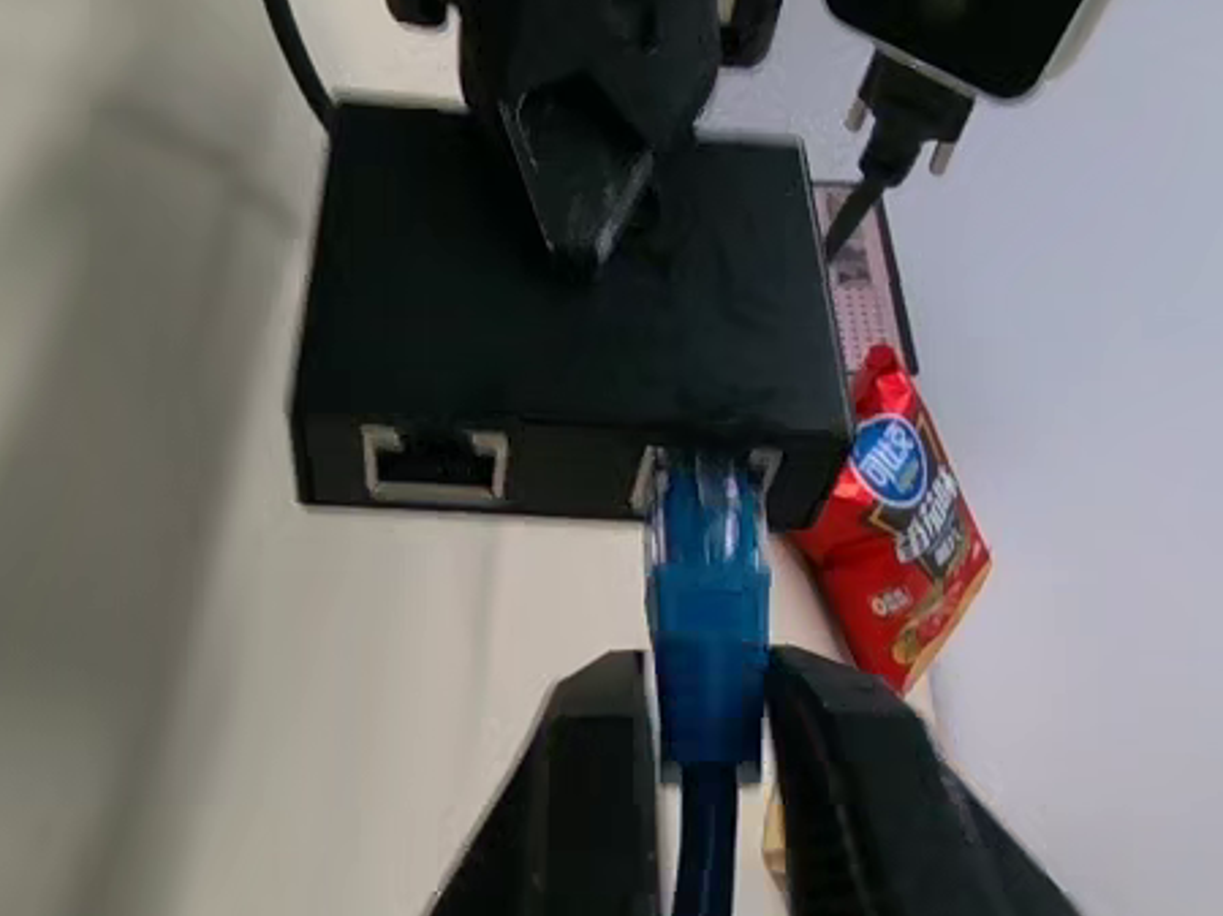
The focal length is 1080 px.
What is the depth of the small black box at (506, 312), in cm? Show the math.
Physical span: about 5.8 cm
Opposite edges: (308, 302), (831, 330)
Apparent span = sqrt((831 - 308)^2 + (330 - 302)^2) = 524 px
Depth = focal length * physical span / apparent span = 1080 * 5.8 / 524 = 12.0 cm
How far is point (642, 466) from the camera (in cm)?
11.5
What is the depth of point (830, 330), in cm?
12.3
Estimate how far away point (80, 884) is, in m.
0.168
